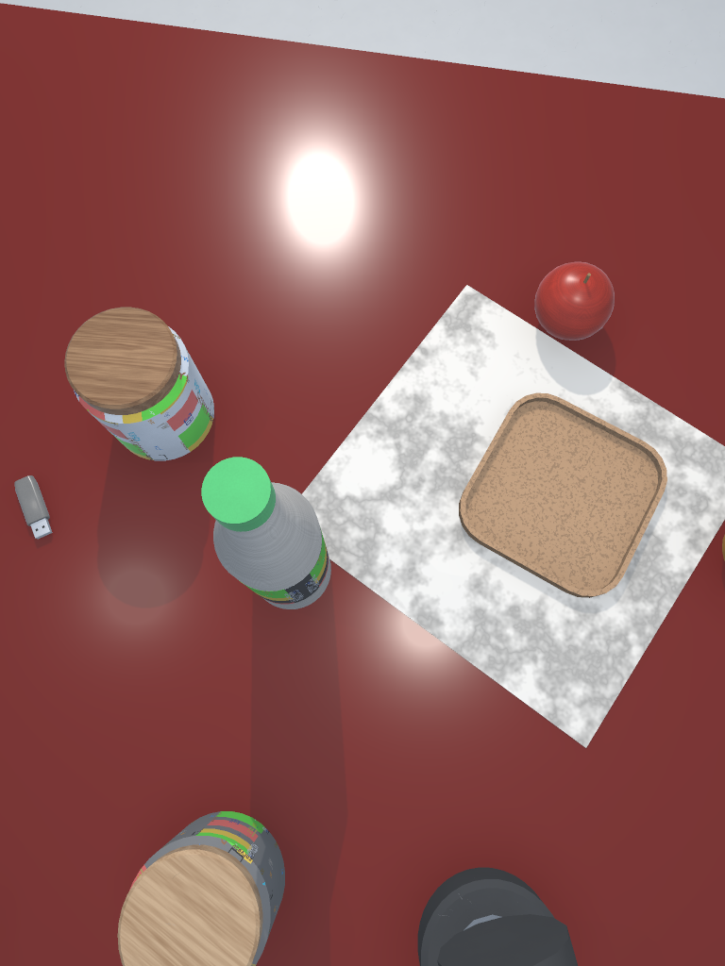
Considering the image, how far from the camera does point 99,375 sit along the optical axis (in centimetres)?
44.1

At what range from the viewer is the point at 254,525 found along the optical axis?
299mm

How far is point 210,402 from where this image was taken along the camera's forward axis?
0.53 metres

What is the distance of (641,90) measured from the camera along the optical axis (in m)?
0.64

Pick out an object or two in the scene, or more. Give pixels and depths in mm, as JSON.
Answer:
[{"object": "tray", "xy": [564, 495], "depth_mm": 526}, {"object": "bottle", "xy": [266, 534], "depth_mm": 323}]

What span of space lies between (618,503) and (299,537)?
286mm

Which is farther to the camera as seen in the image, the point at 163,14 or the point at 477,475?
the point at 163,14

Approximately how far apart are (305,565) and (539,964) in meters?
0.22

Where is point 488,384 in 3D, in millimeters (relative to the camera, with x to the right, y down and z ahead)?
(104, -81, 555)

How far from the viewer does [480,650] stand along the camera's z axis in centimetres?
49.7

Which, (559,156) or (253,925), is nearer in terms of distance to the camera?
(253,925)

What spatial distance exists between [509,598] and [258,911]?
0.863 feet

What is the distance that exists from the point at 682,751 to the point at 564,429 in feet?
0.82

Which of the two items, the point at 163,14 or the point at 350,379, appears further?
the point at 163,14

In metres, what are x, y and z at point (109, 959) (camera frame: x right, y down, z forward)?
(-0.167, 0.315, 0.445)

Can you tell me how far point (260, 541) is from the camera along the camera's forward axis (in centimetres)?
32.7

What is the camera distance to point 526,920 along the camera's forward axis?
371mm

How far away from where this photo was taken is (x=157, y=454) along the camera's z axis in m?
0.52
